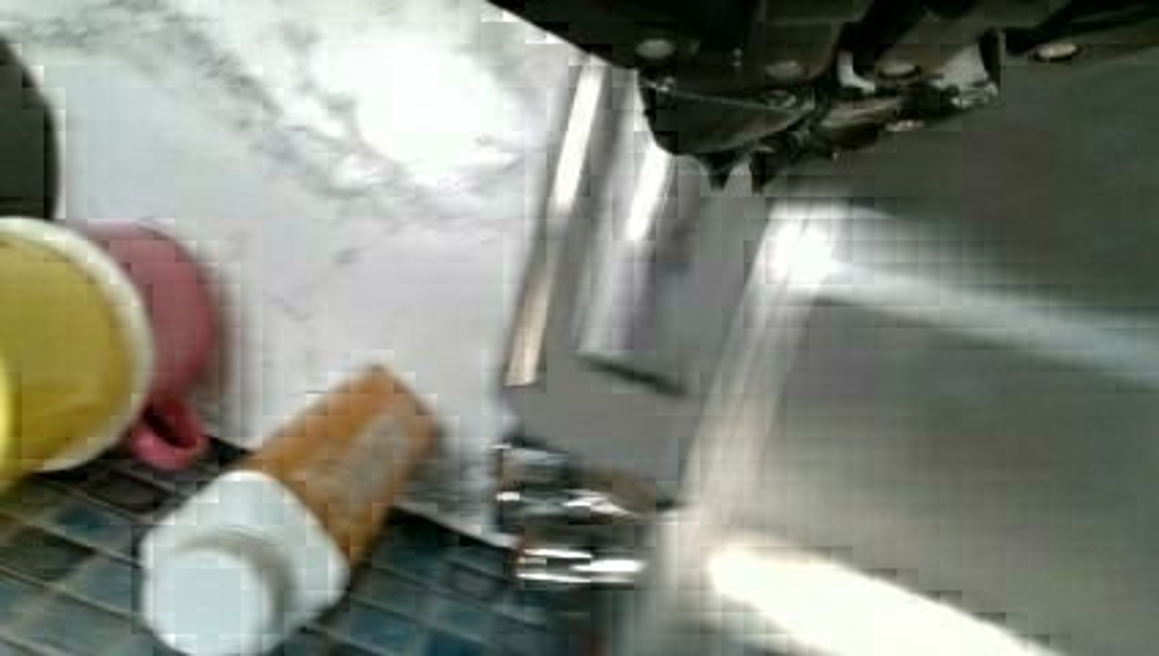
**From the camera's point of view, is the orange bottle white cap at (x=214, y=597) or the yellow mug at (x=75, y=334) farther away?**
yellow mug

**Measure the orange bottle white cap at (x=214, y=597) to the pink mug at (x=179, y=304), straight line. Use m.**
0.199

